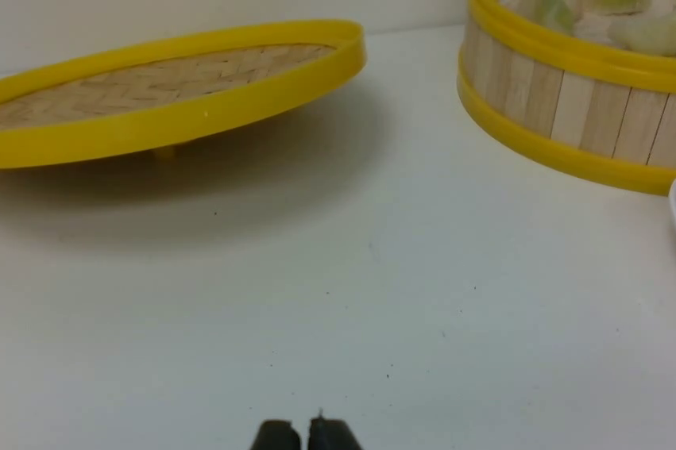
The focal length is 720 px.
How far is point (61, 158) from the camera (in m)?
0.31
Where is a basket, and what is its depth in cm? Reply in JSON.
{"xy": [625, 117], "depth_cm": 37.5}
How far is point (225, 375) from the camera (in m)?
0.30
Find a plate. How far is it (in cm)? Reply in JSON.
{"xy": [138, 117], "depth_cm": 30.2}
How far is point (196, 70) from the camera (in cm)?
50.3
